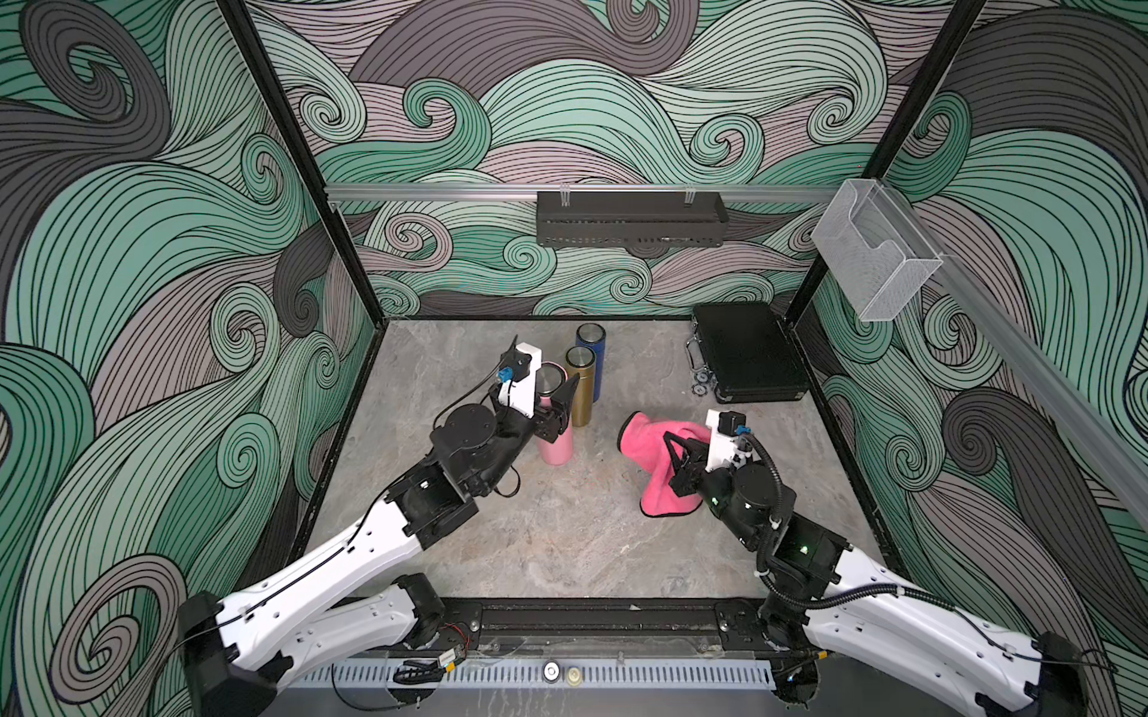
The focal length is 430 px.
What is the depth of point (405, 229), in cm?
106.3
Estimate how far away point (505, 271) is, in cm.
117.5
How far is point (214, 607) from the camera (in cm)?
41.8
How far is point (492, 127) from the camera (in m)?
0.884
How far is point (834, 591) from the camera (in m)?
0.508
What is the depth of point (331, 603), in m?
0.449
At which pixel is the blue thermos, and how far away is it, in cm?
(592, 335), 90.2 cm
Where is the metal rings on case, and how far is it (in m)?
(705, 382), 1.092 m
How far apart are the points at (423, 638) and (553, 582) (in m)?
0.242
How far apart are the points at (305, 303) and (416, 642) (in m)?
0.705
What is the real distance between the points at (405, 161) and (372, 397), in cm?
55.5
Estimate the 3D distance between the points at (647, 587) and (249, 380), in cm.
81.1
